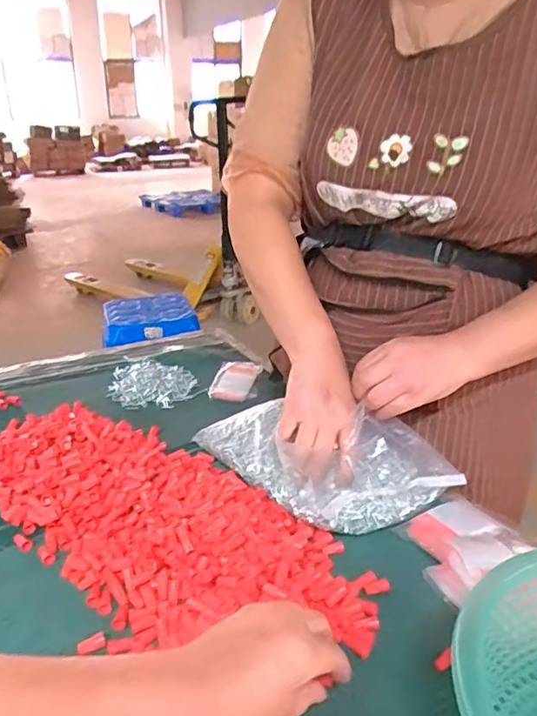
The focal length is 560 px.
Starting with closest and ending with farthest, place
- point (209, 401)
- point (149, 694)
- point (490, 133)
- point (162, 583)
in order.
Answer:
point (149, 694), point (162, 583), point (490, 133), point (209, 401)

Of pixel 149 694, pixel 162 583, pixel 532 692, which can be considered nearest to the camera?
pixel 149 694

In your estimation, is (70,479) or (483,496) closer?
(70,479)

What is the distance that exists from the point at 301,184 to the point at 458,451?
387mm

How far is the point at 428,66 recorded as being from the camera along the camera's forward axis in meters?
0.617

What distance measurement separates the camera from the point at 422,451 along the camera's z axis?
65.9 cm

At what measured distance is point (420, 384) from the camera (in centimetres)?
61.4

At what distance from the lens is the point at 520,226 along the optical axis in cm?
63.7

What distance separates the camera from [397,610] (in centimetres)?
50.5

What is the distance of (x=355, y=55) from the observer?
2.126 ft

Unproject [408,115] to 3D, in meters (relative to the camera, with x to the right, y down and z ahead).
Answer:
(0.147, -0.256, 0.614)

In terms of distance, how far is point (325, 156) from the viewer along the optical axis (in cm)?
67.2

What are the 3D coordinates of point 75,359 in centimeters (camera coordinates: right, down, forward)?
(-35.7, 0.4, 101.4)

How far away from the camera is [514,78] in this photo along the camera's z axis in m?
0.592

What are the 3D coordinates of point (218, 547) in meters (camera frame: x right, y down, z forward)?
(-0.047, 0.178, 0.517)

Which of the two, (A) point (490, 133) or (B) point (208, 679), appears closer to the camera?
(B) point (208, 679)

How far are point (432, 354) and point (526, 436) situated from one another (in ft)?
0.733

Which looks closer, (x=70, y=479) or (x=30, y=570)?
(x=30, y=570)

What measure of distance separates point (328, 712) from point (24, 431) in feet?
1.635

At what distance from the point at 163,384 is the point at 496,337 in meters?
0.501

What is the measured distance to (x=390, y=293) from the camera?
0.667 m

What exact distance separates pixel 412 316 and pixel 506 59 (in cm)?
27.3

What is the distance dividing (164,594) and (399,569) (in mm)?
228
